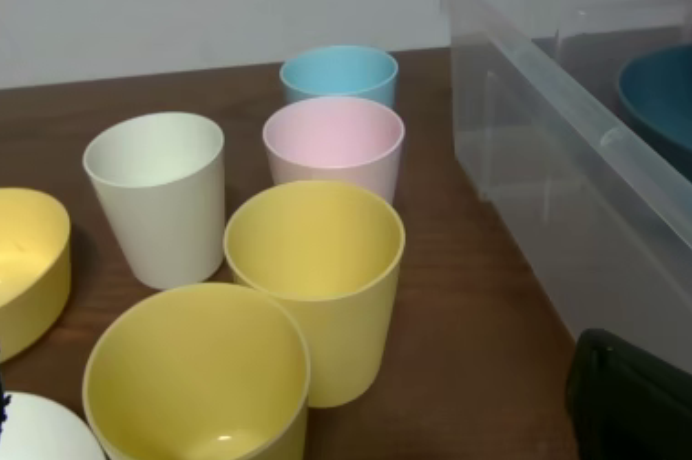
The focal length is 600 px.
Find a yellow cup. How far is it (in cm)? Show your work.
Location: (314, 236)
Opposite edges: (281, 185), (381, 356)
Apparent size = sqrt((381 - 281)^2 + (356 - 185)^2) = 198 px
Physical size ≈ 9.0 cm
Depth = focal length * physical size / apparent size = 600 * 9.0 / 198 = 27.3 cm
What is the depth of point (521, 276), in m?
0.331
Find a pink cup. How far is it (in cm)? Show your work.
Location: (335, 135)
Opposite edges: (263, 131), (400, 154)
Apparent size = sqrt((400 - 263)^2 + (154 - 131)^2) = 139 px
Physical size ≈ 7.7 cm
Depth = focal length * physical size / apparent size = 600 * 7.7 / 139 = 33.2 cm
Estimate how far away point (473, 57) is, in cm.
33.7
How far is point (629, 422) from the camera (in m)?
0.079
